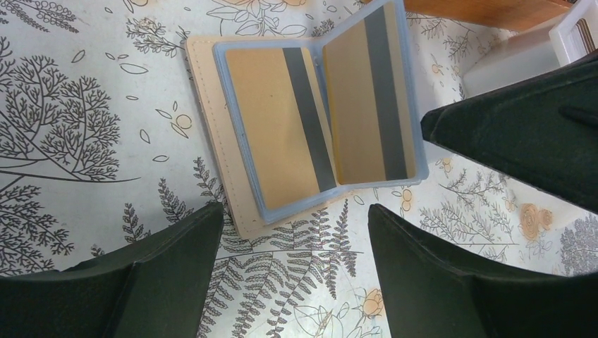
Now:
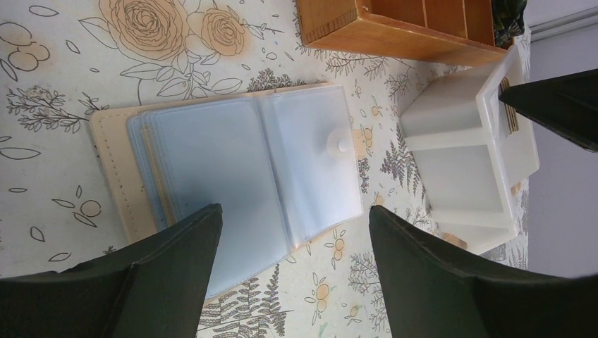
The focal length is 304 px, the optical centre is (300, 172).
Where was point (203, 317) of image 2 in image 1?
[277, 240]
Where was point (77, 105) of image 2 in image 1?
[174, 35]
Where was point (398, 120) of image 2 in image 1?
[461, 81]
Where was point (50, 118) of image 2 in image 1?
[155, 44]
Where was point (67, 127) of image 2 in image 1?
[167, 52]
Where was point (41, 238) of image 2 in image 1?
[148, 140]
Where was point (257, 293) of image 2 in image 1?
[327, 227]
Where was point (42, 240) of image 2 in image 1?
[148, 142]
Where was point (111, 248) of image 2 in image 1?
[199, 160]
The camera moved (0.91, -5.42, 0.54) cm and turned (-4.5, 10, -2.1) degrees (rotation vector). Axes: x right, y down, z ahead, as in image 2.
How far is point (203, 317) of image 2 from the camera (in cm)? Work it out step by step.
In image 1: (277, 240)
Lens distortion: small
With the camera's turn undone = (277, 240) rotated by (4.5, -10, 2.1) degrees = (221, 215)
Parallax in y = 215 - 317 = -102 px
Pixels from centre = 215 - 172 = 43 px
Depth = (focal length · move down - pixels from centre · move ahead) / parallax = (304 · (-5.42) - 43 · 0.54) / (-102) = (-1647.68 - 23.22) / (-102) = -1670.9 / (-102) = 16.4 cm
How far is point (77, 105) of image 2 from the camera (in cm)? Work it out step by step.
In image 1: (174, 35)
Lens distortion: small
With the camera's turn undone = (174, 35) rotated by (4.5, -10, 2.1) degrees = (105, -16)
Parallax in y = -16 - 105 = -121 px
Pixels from centre = -16 - 172 = -188 px
Depth = (focal length · move down - pixels from centre · move ahead) / parallax = (304 · (-5.42) - (-188) · 0.54) / (-121) = (-1647.68 - (-101.52)) / (-121) = -1546.16 / (-121) = 12.8 cm
